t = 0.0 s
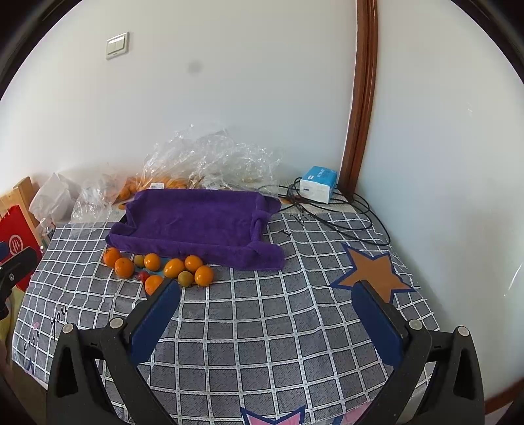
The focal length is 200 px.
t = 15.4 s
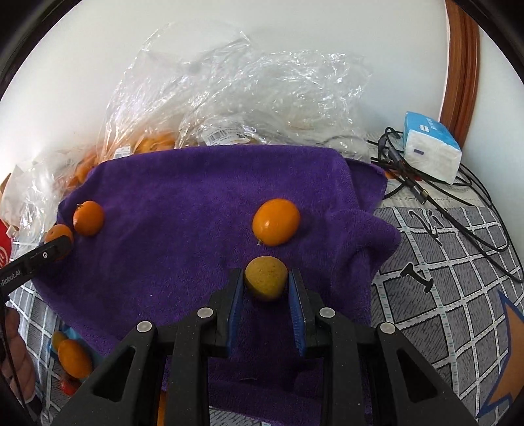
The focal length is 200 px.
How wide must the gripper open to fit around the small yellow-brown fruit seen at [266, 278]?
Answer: 25 mm
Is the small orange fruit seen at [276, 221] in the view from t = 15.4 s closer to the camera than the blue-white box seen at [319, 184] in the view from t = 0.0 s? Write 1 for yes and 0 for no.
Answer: 1
